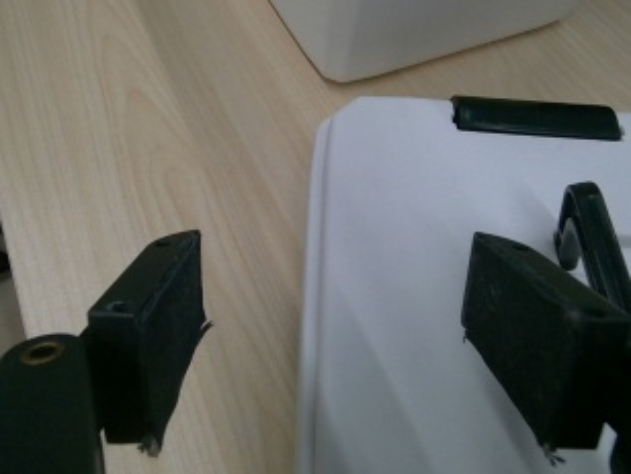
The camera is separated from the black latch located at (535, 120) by 17.9 cm.
